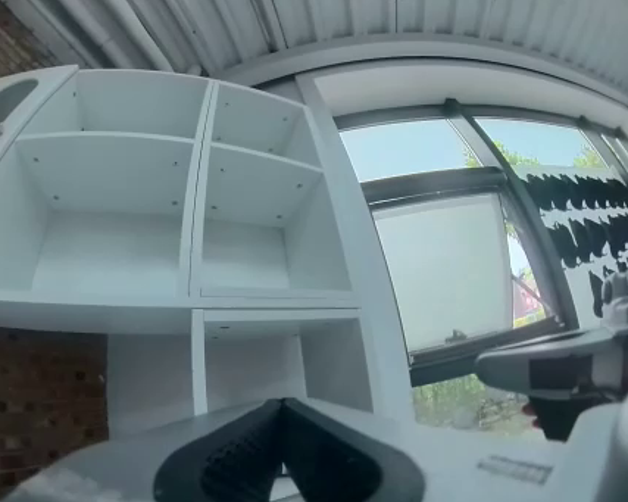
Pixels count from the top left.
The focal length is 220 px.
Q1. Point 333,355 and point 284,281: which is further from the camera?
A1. Point 284,281.

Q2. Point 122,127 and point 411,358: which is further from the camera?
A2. Point 411,358.

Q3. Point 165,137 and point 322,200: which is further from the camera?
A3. Point 322,200.

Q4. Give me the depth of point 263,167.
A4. 456 millimetres.

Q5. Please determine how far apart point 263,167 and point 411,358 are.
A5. 797 millimetres.

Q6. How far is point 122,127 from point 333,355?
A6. 861 millimetres.

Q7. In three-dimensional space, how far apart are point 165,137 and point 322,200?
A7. 342 millimetres.

